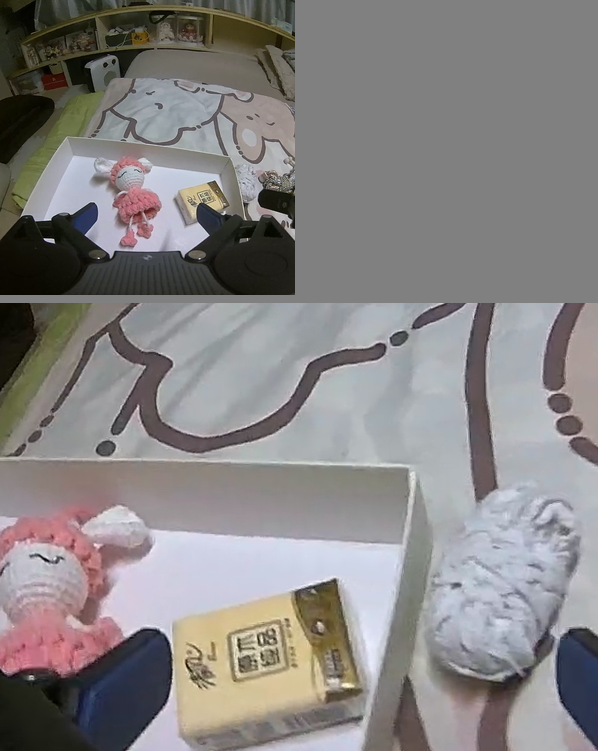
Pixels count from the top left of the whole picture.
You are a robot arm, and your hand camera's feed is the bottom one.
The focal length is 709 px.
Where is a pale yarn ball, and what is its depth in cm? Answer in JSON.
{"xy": [496, 580], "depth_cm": 24.8}
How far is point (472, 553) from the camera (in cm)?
25.7
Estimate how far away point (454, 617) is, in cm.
24.5
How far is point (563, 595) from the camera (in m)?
0.27
